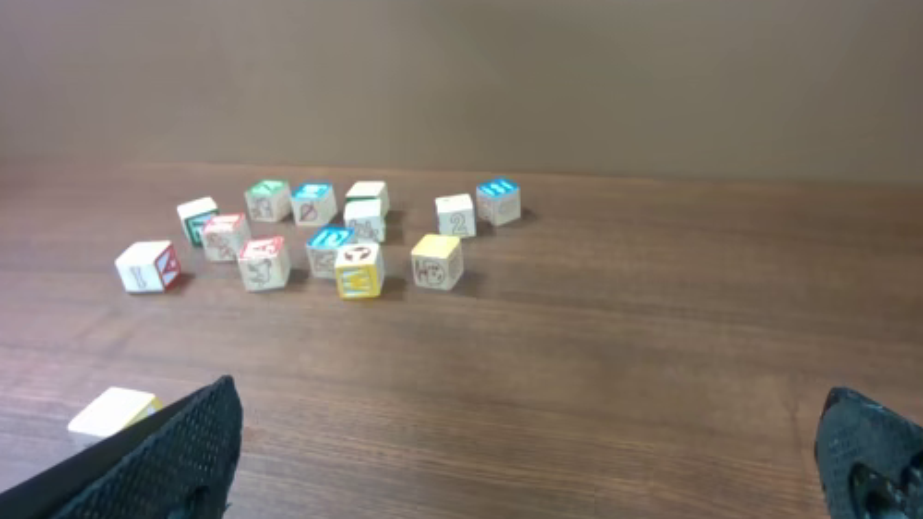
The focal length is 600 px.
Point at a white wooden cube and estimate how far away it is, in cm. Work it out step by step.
Position in the image: (263, 261)
Opposite edges: (261, 238), (267, 288)
Span in the image = sqrt((267 - 261)^2 + (288 - 238)^2) = 50 px
Real span ≈ 3.9 cm
Distance = focal length * real span / span in the image = 600 * 3.9 / 50 = 46.8 cm
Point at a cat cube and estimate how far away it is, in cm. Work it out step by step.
Position in the image: (148, 265)
Opposite edges: (145, 243), (150, 293)
Span in the image = sqrt((150 - 145)^2 + (293 - 243)^2) = 50 px
Real span ≈ 3.9 cm
Distance = focal length * real span / span in the image = 600 * 3.9 / 50 = 46.8 cm
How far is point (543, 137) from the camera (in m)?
0.635
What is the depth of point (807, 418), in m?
0.325
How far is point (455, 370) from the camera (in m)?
0.374
